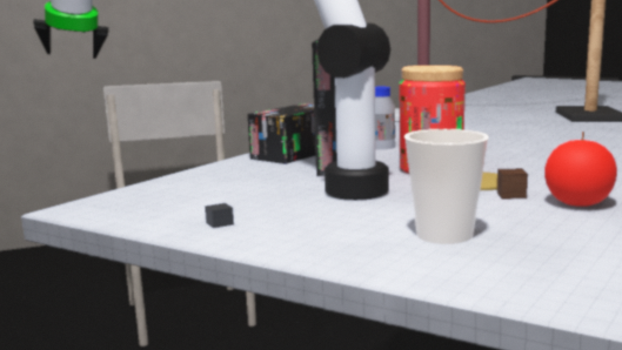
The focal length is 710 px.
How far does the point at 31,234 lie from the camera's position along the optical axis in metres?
0.820

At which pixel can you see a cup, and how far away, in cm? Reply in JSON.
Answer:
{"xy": [446, 182], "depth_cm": 64.7}

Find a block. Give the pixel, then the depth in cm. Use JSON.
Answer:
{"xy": [512, 183], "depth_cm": 81.1}

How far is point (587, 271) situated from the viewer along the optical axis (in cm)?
58.3

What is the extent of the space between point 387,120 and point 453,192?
47.7 cm

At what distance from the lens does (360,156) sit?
2.739 ft

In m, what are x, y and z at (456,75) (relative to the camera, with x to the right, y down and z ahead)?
(0.189, -0.129, 0.915)

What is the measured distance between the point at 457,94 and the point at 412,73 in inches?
2.59

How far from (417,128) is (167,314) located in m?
2.054

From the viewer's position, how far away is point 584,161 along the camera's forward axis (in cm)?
74.0

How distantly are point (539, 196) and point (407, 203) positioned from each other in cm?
16.0

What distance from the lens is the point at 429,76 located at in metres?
0.907

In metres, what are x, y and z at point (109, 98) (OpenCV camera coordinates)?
(-0.718, -0.275, 2.685)

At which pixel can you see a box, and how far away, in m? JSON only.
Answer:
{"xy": [282, 134], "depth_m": 1.029}

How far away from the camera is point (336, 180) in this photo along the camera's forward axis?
0.833 m

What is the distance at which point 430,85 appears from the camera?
0.907 meters

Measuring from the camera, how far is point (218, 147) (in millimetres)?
2846
